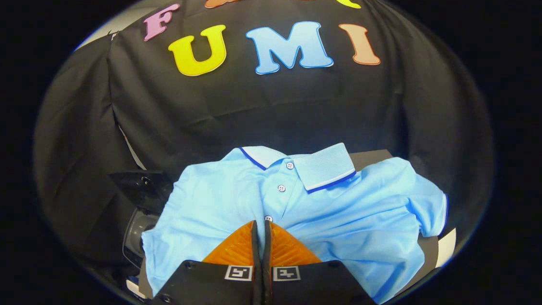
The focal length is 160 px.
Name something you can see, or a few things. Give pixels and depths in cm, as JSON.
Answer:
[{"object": "light blue polo shirt", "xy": [348, 213], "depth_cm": 14.3}]

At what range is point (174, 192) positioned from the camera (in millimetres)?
223

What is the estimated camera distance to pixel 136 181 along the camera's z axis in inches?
12.46

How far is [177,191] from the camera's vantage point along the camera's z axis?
0.222 metres

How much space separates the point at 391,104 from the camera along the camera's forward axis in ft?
2.142

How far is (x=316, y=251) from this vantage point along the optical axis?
0.359 feet

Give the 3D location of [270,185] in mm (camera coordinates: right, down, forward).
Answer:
(-1, 50, 203)

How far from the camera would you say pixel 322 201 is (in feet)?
0.542

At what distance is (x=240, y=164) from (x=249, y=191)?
0.071m

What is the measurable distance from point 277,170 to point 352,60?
0.729 metres

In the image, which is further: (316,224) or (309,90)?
(309,90)

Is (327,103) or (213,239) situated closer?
(213,239)

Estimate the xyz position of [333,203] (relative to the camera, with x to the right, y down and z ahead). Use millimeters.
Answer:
(69, 63, 155)

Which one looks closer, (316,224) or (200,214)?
(316,224)

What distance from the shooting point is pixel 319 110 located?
2.357ft

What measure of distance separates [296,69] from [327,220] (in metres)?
0.694

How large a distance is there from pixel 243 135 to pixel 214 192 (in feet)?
2.129

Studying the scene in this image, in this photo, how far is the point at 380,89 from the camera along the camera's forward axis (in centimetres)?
61.3
